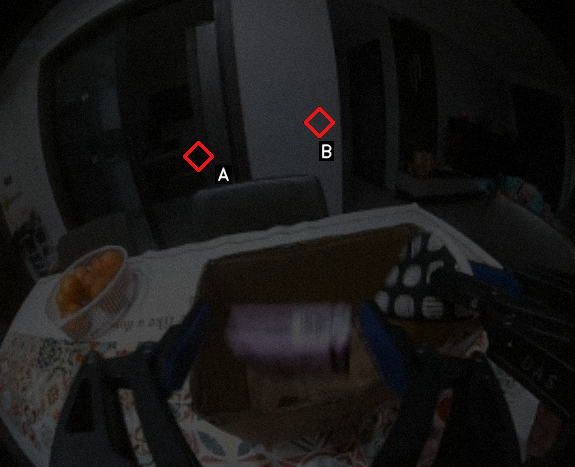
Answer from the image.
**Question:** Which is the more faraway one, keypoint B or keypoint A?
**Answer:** keypoint A

